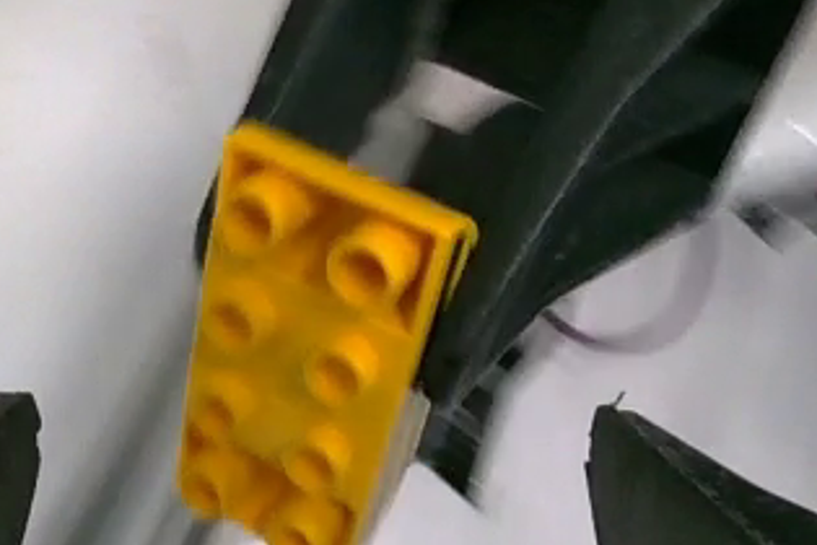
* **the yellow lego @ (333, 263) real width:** 2.8 cm
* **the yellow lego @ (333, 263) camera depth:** 12.1 cm
